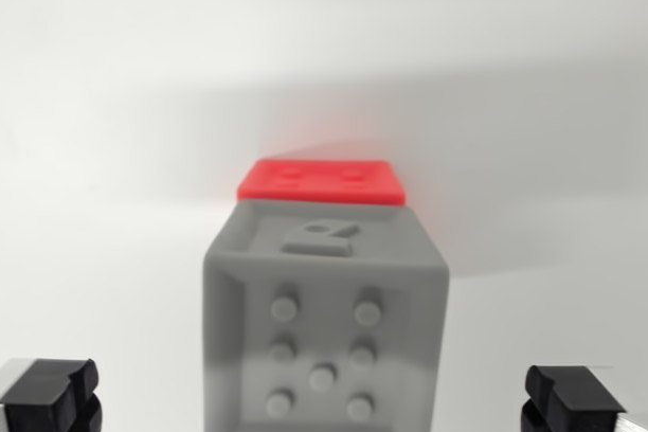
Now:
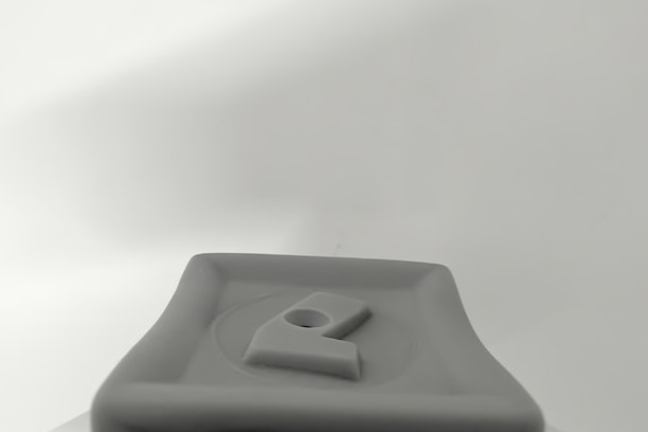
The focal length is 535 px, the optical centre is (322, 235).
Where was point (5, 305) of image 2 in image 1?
[561, 143]
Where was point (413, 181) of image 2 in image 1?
out of view
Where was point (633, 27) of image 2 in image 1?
out of view
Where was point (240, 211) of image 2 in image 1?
out of view
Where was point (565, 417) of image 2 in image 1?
out of view
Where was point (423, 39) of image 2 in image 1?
out of view
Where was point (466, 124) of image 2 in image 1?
out of view
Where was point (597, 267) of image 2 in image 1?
out of view
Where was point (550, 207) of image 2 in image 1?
out of view
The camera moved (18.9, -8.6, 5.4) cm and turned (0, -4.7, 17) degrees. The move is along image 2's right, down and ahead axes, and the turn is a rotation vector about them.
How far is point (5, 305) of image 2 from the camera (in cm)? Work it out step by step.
Match in image 1: (561, 143)
Lens distortion: small
With the camera's turn undone = (561, 143) rotated by (0, 4.7, -17) degrees = (576, 64)
Disparity in x = 576 − 5 = 571 px
Pixels from centre = 576 − 322 = 254 px
Depth = (focal length × move right − pixels from centre × move ahead) / disparity = (535 × 18.9 − 254 × 5.4) / 571 = (10111.5 − 1371.6) / 571 = 8739.9 / 571 = 15.3 cm
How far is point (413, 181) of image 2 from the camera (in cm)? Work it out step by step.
Match in image 1: out of view, so can't triangulate
Depth by eye ≈ 14.4 cm
